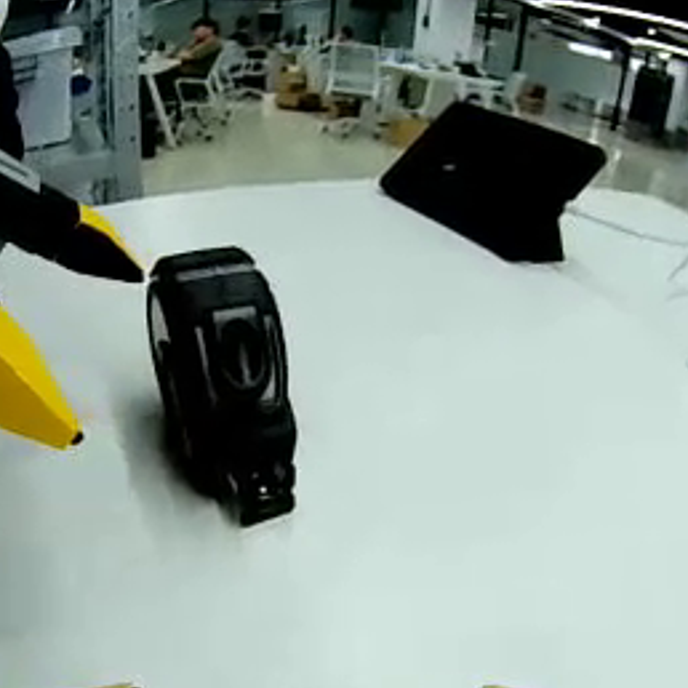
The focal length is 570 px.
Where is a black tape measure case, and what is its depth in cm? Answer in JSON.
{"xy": [214, 334], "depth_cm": 21.0}
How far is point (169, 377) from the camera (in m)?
0.240
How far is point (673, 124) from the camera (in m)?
4.460
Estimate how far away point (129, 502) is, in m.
0.231
